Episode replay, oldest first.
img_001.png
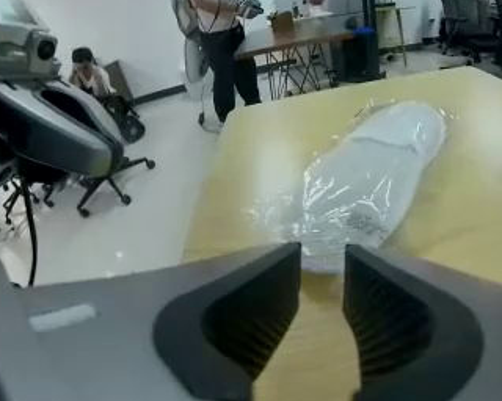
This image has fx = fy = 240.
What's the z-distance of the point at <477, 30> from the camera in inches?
About 41.3 inches.
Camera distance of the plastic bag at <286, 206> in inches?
About 9.9 inches.
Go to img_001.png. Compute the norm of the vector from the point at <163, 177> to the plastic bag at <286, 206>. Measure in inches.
About 68.5 inches.
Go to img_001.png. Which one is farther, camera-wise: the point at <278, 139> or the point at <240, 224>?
The point at <278, 139>.
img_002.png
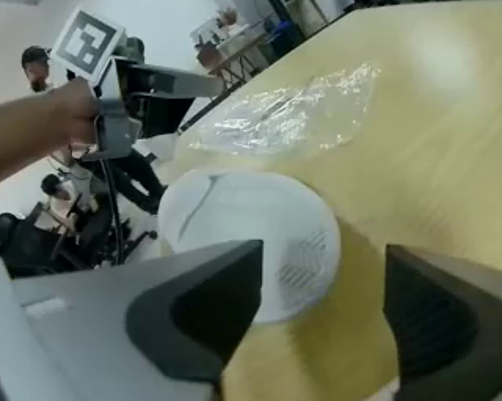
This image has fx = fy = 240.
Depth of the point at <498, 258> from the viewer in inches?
About 3.4 inches.
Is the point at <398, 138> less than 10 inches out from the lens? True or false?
True.
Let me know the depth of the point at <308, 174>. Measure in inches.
About 9.0 inches.
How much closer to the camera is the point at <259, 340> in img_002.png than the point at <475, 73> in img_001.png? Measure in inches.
5.7 inches.
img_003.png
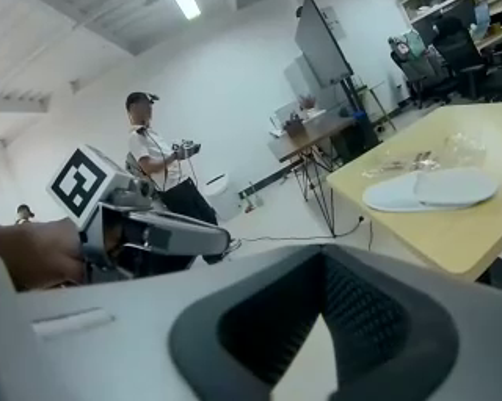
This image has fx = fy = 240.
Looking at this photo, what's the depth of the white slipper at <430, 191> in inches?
About 14.5 inches.
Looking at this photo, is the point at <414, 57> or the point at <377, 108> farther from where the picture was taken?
The point at <377, 108>.
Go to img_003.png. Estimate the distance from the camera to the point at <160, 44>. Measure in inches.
About 122.0 inches.
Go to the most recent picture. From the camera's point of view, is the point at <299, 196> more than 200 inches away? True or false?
False.
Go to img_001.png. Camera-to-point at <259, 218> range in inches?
About 10.3 inches.
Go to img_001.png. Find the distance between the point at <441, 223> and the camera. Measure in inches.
About 7.0 inches.
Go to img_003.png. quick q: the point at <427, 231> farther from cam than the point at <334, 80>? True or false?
False.
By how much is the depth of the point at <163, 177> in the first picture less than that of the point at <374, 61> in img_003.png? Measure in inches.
44.1 inches.
